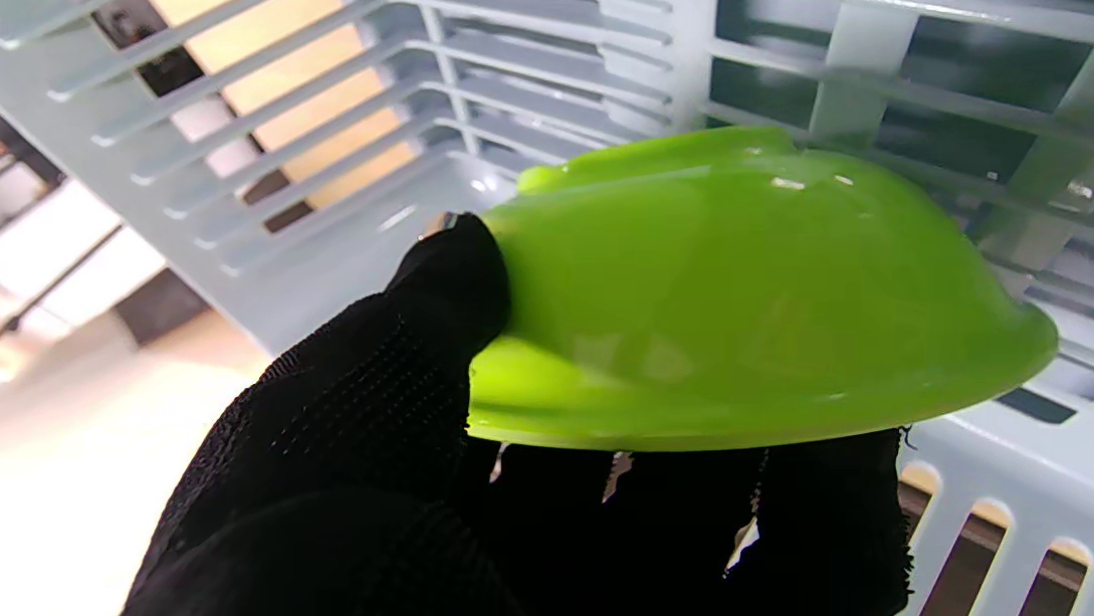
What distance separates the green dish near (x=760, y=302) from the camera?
About 9.5 cm
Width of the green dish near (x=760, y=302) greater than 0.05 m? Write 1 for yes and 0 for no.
1
